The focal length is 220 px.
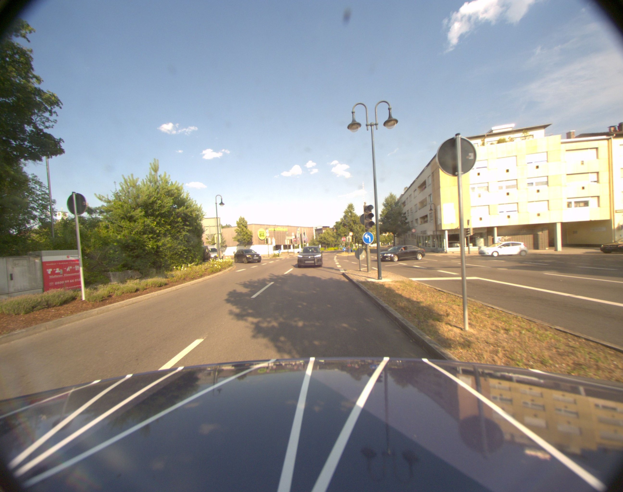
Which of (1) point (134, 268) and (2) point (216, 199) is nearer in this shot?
(1) point (134, 268)

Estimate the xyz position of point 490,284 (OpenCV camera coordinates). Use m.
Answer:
(6.66, 1.35, 8.20)

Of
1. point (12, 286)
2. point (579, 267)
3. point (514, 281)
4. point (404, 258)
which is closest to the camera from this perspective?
point (12, 286)

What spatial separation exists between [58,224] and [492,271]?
23.7 m

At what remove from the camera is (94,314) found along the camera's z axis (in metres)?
5.58

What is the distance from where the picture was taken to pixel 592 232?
26.8 m

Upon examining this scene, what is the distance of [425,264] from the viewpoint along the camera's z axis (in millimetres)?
16786

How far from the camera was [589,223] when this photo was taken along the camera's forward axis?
27036 millimetres

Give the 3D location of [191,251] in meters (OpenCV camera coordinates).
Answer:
(-9.96, 0.25, 17.93)

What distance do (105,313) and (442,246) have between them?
34219mm

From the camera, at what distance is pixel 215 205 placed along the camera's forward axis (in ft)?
69.4

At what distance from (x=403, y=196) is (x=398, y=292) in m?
54.9

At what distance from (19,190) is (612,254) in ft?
135

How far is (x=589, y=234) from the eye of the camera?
89.0 feet

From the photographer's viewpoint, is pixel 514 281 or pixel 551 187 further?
pixel 551 187

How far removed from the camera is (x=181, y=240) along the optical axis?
16.3 metres

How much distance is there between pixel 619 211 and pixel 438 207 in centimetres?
1853

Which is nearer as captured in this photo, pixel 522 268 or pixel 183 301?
pixel 183 301

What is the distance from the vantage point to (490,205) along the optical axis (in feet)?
87.4

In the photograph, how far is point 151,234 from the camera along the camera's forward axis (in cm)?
1307

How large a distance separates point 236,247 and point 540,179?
2388 inches

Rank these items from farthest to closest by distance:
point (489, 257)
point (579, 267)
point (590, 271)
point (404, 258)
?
1. point (489, 257)
2. point (404, 258)
3. point (579, 267)
4. point (590, 271)

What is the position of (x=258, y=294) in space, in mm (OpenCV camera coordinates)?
(-1915, 1652, 7812)
